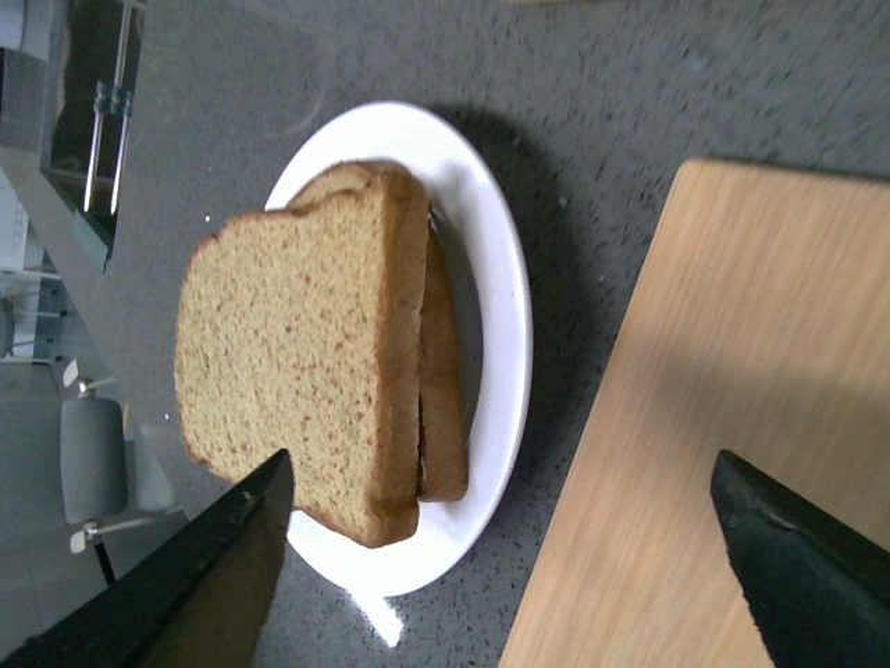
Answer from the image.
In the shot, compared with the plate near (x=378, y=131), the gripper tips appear lower.
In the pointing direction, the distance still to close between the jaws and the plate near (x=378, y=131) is 16.4 cm.
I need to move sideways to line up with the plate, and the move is 3.6 cm to the left.
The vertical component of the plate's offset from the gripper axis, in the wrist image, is 3.0 cm up.
